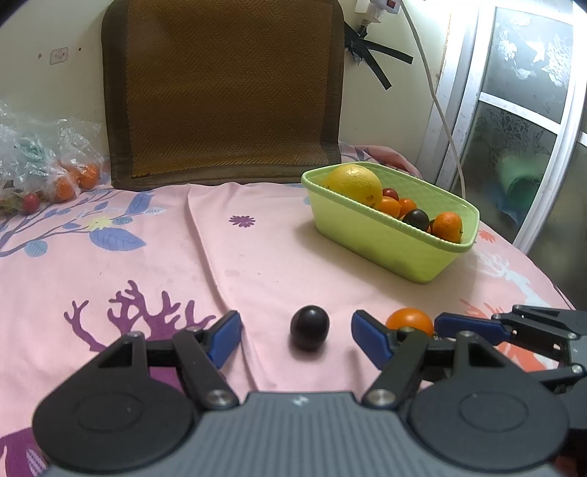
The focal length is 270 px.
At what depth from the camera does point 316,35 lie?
0.33 meters

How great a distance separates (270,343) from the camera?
0.500 feet

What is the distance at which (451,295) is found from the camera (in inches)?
8.57

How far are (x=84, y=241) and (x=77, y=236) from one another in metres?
0.02

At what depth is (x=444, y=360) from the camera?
8.5 cm

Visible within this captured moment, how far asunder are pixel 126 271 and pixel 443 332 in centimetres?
24.0

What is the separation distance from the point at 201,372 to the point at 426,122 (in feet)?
2.21

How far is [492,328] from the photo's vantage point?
0.14 meters

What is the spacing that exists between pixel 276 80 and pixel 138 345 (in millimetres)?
404

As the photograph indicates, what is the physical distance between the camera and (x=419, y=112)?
52.1 centimetres

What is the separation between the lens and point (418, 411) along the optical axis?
0.159 feet

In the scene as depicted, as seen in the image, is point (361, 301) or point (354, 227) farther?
point (354, 227)

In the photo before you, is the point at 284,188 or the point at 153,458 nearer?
the point at 153,458

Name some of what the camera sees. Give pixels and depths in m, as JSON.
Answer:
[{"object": "dark purple plum-like fruit", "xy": [309, 327], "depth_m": 0.146}, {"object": "brown woven mat", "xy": [223, 91], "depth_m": 0.337}]

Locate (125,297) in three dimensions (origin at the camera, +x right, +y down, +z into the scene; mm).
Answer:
(-120, 30, 158)

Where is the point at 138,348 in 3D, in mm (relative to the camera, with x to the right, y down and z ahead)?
(-56, 33, 79)

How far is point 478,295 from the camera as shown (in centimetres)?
22.4

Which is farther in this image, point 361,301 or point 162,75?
point 162,75
